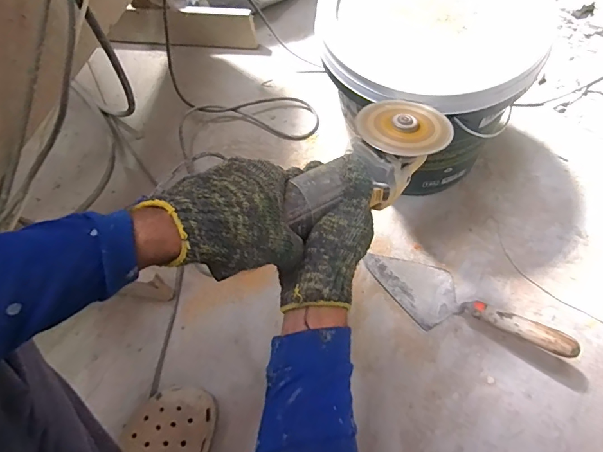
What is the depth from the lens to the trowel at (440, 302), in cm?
62.7
